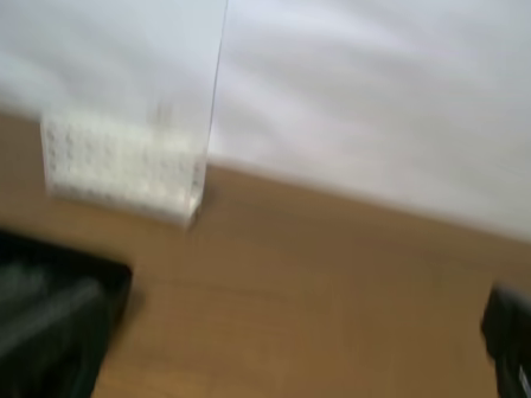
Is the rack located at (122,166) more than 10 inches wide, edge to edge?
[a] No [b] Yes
[a] No
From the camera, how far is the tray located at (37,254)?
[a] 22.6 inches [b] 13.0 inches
[b] 13.0 inches
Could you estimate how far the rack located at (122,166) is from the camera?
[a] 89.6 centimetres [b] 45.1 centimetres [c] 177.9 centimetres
[b] 45.1 centimetres
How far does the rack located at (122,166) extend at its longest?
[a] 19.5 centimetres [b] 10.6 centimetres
[a] 19.5 centimetres
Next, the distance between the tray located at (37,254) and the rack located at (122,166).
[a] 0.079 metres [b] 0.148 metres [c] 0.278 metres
[b] 0.148 metres
